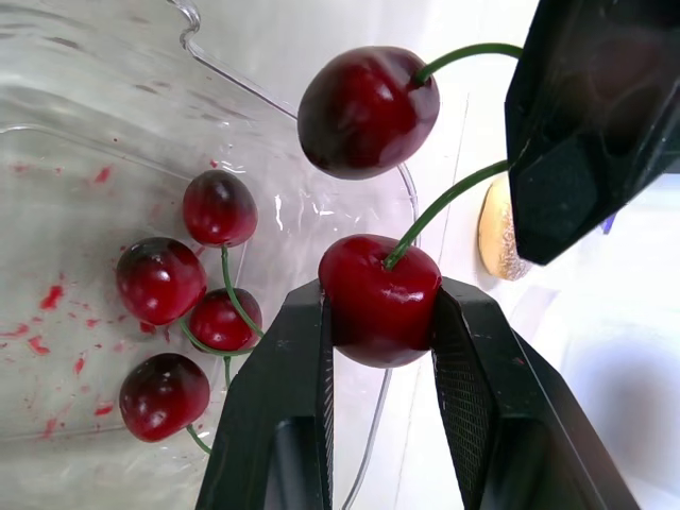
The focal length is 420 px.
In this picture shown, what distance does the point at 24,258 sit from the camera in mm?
127

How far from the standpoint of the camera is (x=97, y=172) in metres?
0.137

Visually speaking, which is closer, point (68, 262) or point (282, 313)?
point (282, 313)

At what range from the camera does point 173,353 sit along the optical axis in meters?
0.166

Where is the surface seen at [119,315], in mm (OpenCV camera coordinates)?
(-81, 22, 150)

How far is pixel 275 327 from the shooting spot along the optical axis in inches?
2.89

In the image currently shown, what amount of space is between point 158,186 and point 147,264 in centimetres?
3.1

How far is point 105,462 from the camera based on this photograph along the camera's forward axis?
155mm

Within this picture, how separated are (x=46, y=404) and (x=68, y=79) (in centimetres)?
10.7

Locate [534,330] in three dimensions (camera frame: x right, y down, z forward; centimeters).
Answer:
(20.5, 8.1, 44.2)

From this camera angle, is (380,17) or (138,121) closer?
(138,121)

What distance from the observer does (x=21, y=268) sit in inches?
5.01

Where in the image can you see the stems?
(452,196)

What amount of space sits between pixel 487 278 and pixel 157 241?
31.6 cm

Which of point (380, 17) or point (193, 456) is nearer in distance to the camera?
point (193, 456)

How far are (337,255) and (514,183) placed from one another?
1.55 inches

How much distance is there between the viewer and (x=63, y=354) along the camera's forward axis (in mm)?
140

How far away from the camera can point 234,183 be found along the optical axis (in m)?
0.156
